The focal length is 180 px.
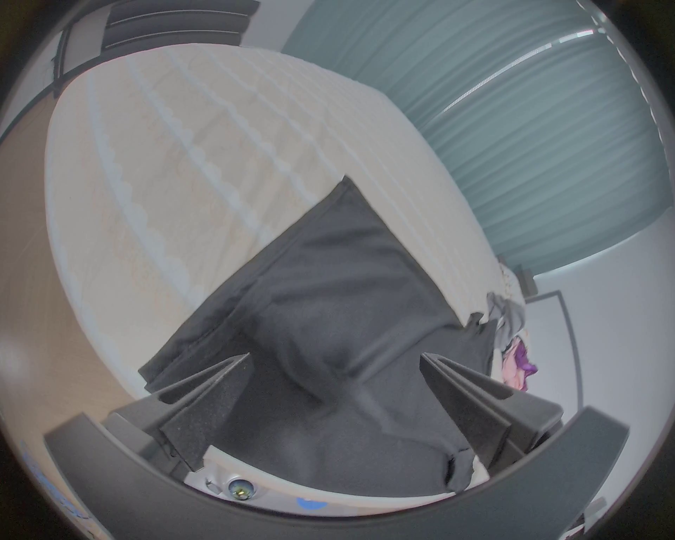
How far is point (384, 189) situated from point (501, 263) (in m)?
1.752

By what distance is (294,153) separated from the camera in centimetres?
20.8

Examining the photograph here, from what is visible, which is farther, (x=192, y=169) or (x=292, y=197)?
(x=292, y=197)

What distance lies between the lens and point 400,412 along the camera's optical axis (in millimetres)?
172

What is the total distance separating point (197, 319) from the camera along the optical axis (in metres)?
0.104

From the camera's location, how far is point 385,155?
380 millimetres

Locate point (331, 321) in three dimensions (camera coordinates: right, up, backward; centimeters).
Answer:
(-0.4, -4.6, -16.2)

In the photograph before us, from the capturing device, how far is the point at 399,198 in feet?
1.100

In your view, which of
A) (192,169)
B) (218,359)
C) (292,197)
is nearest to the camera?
(218,359)

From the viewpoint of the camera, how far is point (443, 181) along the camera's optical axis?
71.3 centimetres

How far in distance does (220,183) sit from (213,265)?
80mm

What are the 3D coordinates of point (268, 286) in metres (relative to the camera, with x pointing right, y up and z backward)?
(-0.054, -0.013, -0.141)

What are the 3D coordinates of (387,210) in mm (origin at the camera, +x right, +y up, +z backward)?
(84, 98, -288)

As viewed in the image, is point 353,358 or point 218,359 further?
point 353,358

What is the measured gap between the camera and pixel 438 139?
1098 mm

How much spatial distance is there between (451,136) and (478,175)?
1.214 feet

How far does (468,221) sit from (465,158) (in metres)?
0.774

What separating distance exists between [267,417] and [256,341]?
0.190ft

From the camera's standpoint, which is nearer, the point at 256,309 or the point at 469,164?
the point at 256,309

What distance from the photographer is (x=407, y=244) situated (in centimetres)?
29.2

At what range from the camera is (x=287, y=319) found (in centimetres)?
14.0

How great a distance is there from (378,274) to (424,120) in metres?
1.549

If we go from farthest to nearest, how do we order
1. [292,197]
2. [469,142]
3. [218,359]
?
[469,142]
[292,197]
[218,359]
